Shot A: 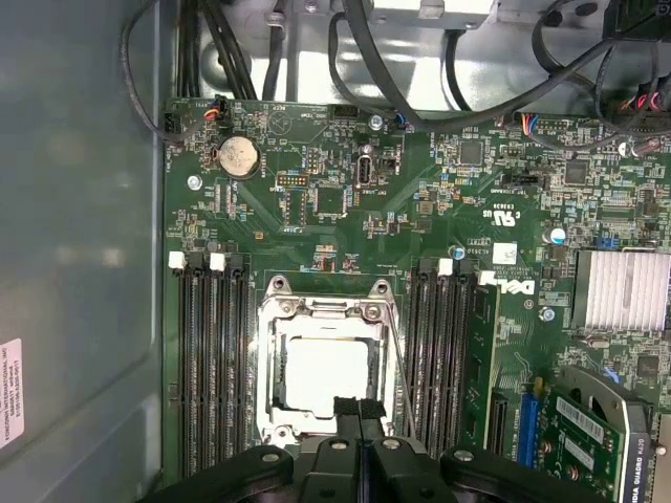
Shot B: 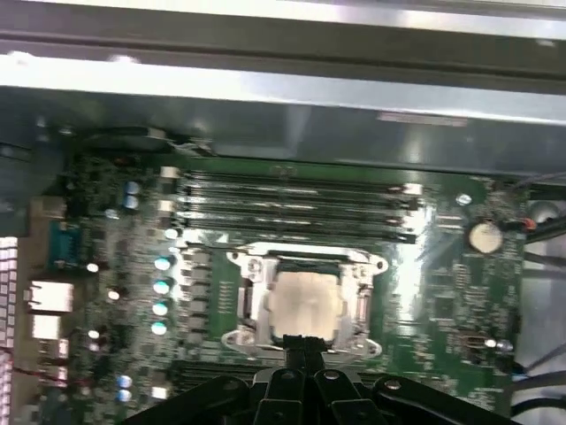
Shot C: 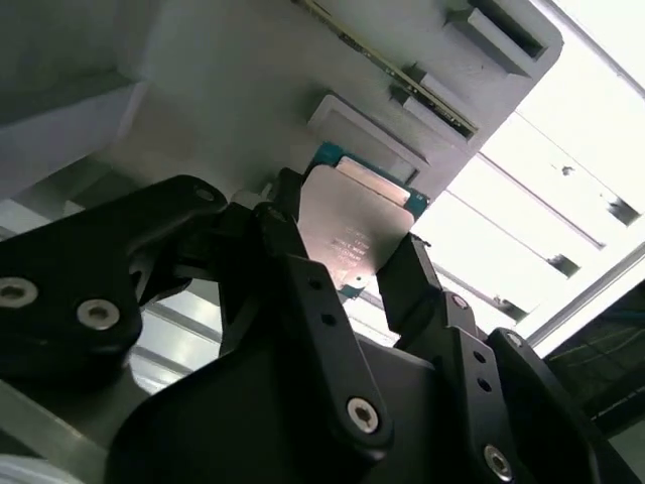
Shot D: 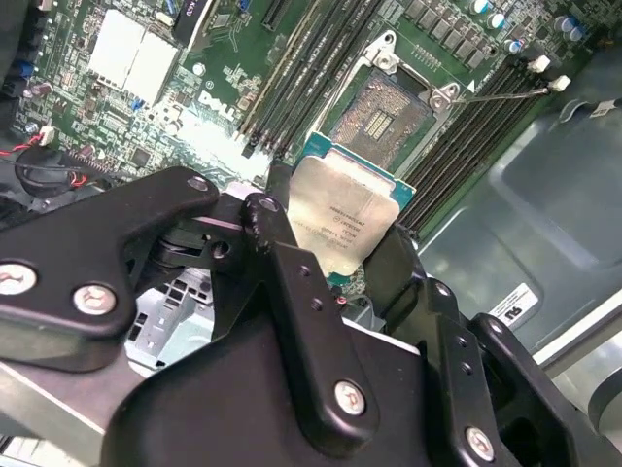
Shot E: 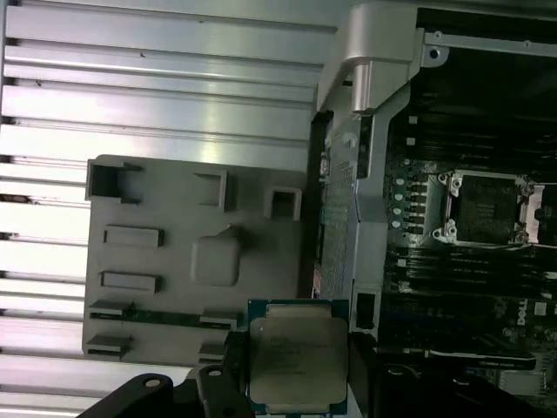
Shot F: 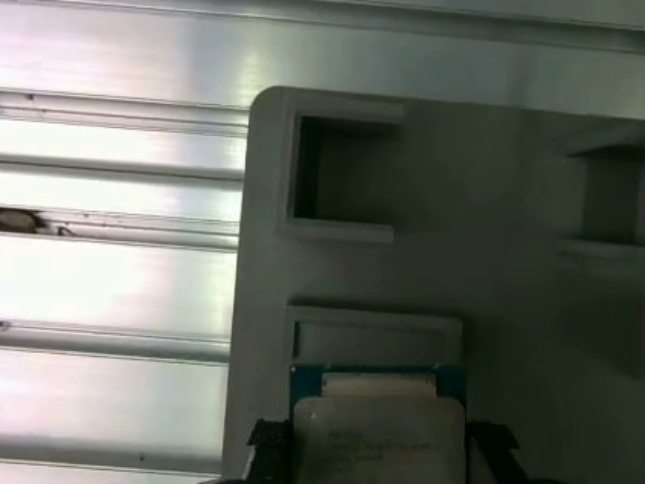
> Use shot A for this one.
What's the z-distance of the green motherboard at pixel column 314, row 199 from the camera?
~22.5 cm
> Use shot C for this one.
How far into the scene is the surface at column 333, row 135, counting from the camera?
~17.2 cm
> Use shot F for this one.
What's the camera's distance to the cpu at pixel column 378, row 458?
~14.7 cm
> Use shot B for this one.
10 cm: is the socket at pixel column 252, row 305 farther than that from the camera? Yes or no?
yes
